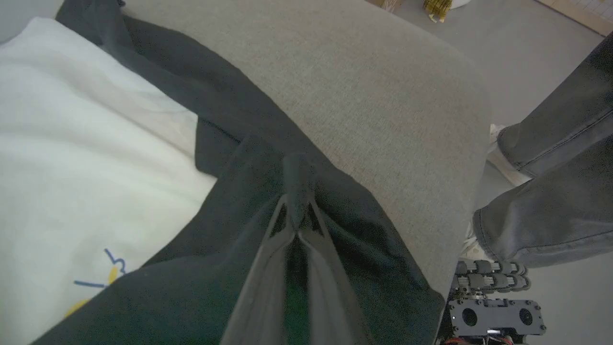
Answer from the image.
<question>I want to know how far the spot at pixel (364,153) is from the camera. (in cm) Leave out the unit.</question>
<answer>19.0</answer>
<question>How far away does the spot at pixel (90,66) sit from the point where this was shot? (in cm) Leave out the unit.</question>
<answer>18.7</answer>
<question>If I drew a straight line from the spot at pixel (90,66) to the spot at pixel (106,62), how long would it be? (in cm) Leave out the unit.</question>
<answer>1.2</answer>
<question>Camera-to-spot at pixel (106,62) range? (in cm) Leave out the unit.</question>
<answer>19.3</answer>
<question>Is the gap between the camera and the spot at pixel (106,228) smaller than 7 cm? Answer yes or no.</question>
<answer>No</answer>
